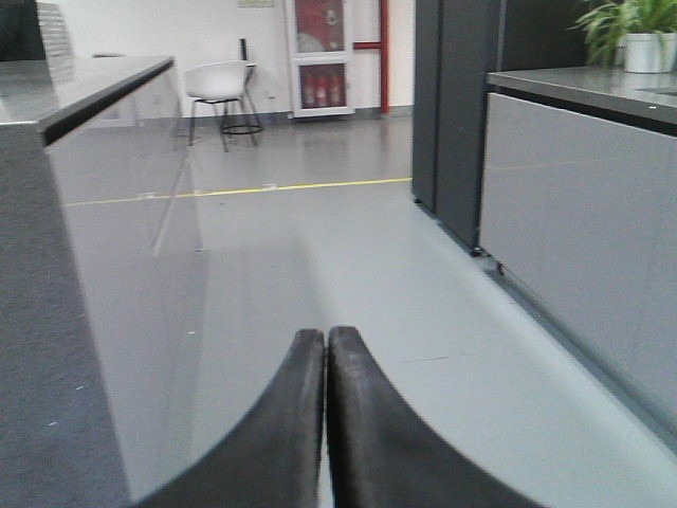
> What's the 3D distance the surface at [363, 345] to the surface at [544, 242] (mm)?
1842 millimetres.
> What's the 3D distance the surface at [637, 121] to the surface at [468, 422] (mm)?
898 millimetres.
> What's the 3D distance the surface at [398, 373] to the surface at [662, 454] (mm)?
701 millimetres.
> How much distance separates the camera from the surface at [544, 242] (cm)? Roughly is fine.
179 centimetres.
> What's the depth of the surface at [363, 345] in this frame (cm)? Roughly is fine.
11 centimetres.
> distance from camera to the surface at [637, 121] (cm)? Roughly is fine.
133 centimetres.
